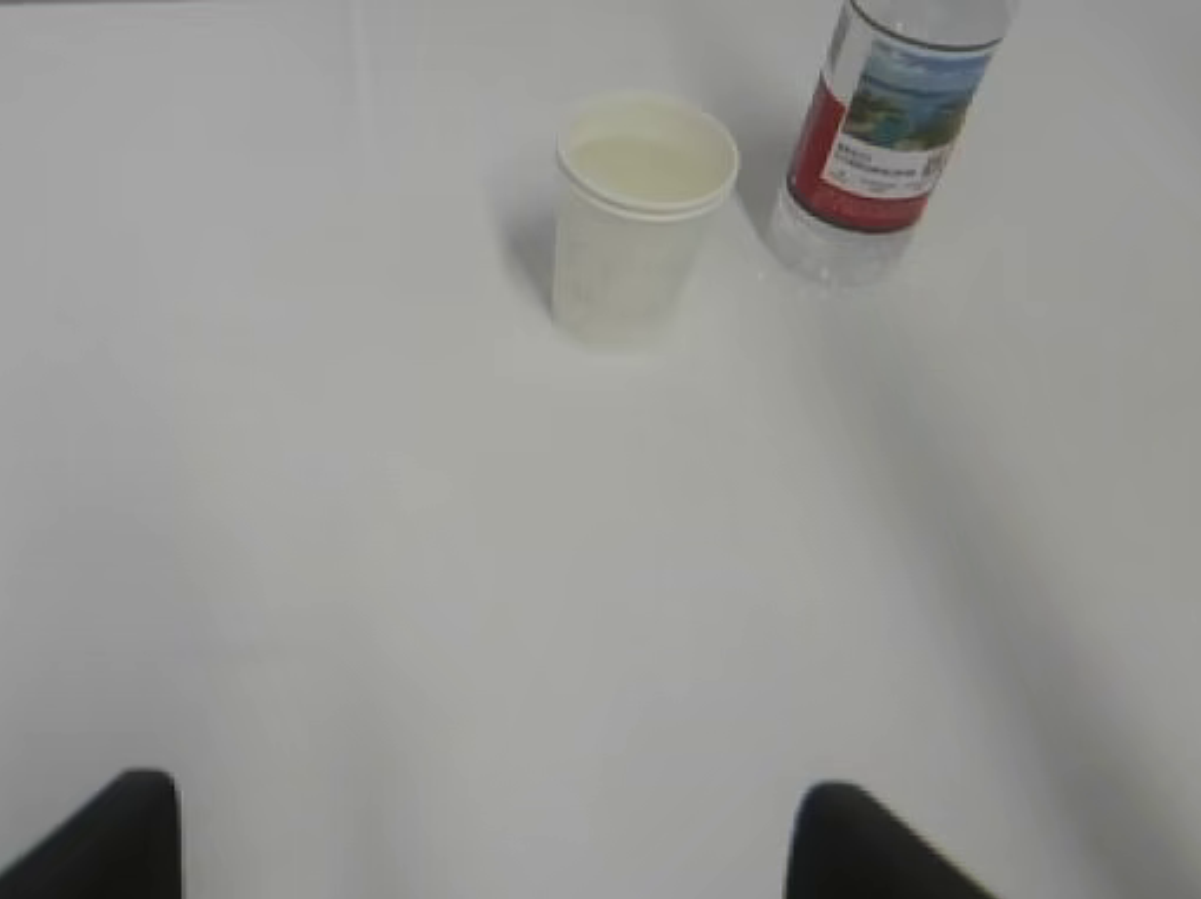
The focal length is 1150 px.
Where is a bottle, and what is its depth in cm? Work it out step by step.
Location: (881, 130)
Edges: (809, 106), (950, 154)
Apparent size = sqrt((950 - 809)**2 + (154 - 106)**2) = 149 px
True size ~ 6.0 cm
Depth = focal length * true size / apparent size = 1150 * 6.0 / 149 = 46.3 cm
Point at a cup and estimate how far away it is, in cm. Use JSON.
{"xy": [641, 212], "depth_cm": 43.2}
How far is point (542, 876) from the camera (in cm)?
35.1
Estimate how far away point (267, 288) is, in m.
0.509
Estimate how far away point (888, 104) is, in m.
0.458
